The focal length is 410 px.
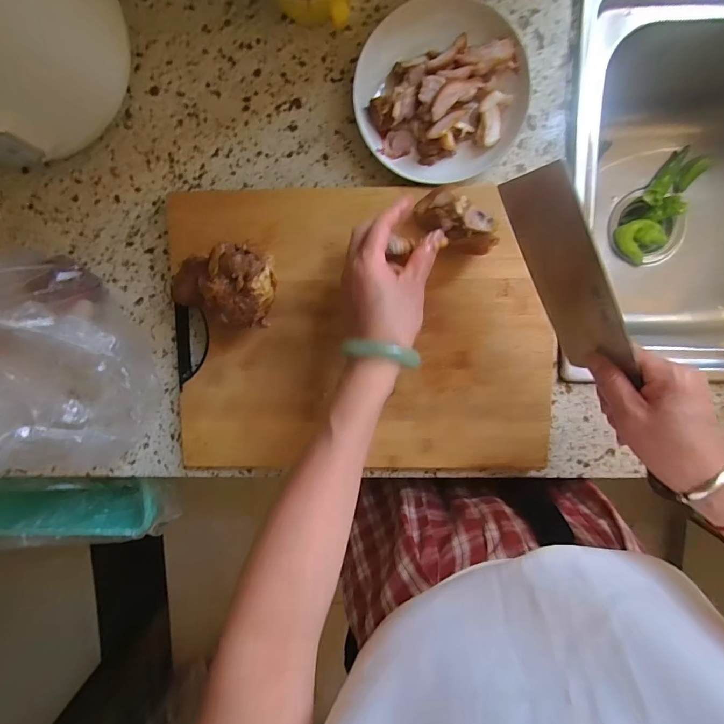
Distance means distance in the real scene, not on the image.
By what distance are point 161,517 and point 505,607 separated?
460 millimetres

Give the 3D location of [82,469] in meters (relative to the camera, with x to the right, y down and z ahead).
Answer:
(-0.331, 0.128, 0.489)

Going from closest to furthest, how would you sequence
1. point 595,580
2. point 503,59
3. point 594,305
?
point 595,580 < point 594,305 < point 503,59

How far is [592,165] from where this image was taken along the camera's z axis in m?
0.433

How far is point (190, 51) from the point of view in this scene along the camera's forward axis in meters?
0.424

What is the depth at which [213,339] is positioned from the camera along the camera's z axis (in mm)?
439

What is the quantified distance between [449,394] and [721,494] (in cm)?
22.6

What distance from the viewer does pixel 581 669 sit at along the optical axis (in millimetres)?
216

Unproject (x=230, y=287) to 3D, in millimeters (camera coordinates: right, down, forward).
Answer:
(-120, -68, 376)

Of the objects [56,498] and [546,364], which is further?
[56,498]

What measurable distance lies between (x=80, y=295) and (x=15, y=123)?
0.517ft

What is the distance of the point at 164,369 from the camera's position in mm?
468

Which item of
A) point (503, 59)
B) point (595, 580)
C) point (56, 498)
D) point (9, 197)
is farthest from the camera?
point (56, 498)

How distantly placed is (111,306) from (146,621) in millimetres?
1264

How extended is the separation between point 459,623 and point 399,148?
1.355 feet

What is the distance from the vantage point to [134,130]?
1.432ft

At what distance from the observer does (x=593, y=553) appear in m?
0.302

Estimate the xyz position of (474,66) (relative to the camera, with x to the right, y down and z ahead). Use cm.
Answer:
(10.6, -27.9, 38.9)

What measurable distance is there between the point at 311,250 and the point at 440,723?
0.374 meters

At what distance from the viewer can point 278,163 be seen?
43.6 cm

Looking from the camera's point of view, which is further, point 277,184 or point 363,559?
point 363,559

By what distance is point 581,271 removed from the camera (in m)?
0.310

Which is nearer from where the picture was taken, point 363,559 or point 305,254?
point 305,254
